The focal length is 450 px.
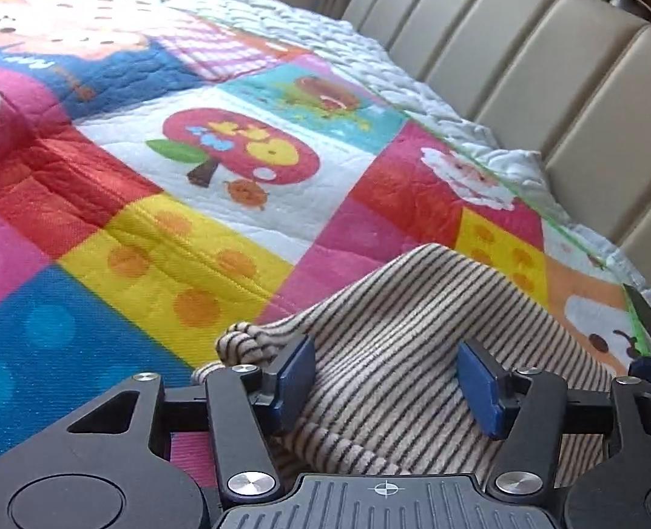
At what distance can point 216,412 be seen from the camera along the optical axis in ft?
0.284

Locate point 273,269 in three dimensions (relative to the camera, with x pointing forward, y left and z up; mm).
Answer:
(260, 30, -3)

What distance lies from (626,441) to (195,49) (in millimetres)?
542

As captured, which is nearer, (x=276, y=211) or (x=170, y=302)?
(x=170, y=302)

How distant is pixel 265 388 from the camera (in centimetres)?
11.0

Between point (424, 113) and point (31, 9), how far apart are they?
615mm

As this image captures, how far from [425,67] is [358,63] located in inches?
7.31

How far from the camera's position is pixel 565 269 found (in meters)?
0.404

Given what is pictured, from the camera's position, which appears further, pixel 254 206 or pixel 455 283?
pixel 254 206

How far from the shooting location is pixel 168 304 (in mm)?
206

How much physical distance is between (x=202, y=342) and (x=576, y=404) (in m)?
0.156

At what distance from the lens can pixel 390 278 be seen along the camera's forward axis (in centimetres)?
17.3

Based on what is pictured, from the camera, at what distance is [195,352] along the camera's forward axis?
192mm

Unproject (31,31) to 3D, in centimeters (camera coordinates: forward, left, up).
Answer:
(37.8, 34.0, 24.8)

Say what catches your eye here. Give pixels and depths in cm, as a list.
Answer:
- headboard (625,108): 51.7 cm
- striped garment (400,320): 15.9 cm
- quilt (139,158): 28.3 cm

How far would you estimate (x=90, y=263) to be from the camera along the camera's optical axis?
201 millimetres

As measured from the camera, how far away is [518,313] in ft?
0.553

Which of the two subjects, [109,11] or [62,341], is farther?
[109,11]
